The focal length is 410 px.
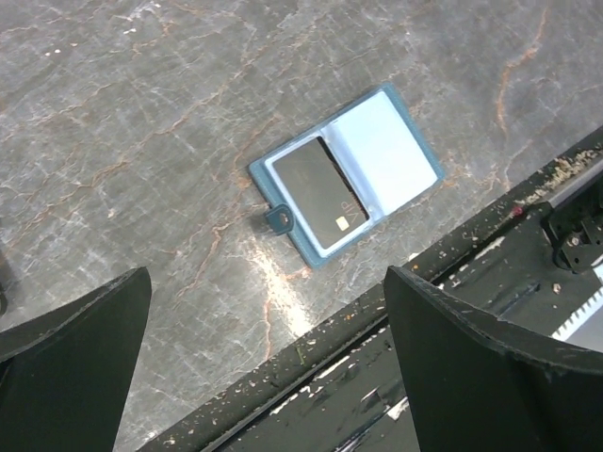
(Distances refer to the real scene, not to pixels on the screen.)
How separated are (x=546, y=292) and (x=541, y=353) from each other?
41.3 cm

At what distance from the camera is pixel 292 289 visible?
340 mm

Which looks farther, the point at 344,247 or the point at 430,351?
the point at 344,247

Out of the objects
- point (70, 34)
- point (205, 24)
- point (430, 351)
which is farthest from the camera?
point (205, 24)

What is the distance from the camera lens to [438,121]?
41.9cm

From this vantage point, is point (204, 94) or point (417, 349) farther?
point (204, 94)

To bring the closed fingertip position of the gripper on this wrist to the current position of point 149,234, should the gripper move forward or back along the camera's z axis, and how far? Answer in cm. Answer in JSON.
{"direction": "forward", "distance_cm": 15.6}

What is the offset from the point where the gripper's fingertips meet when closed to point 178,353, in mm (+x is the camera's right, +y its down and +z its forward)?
(-80, 77, 152)

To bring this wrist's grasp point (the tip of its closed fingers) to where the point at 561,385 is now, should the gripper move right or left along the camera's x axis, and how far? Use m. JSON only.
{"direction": "right", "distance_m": 0.051}

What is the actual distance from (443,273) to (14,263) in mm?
364

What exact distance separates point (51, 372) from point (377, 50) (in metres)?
0.402

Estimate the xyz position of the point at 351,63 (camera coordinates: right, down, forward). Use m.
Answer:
(0.047, -0.154, 0.391)

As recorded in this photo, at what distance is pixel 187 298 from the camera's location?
1.013ft

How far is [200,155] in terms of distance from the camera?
1.071ft

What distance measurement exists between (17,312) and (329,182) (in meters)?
0.255

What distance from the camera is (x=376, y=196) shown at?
366mm

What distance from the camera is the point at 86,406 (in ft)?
0.308

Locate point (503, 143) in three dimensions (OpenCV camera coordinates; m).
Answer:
(0.213, -0.087, 0.446)

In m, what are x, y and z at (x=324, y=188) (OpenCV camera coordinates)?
(0.019, -0.032, 0.351)

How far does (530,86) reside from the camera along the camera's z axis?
18.61 inches

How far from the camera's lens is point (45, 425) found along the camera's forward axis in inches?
3.02

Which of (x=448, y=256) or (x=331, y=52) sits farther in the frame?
(x=448, y=256)

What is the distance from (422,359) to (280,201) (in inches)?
9.28

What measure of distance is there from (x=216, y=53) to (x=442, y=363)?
320 mm

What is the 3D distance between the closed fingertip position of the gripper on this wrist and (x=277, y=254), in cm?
19.1

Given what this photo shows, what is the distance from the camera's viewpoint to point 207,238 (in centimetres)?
32.0

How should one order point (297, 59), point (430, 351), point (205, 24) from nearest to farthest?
point (430, 351) < point (205, 24) < point (297, 59)
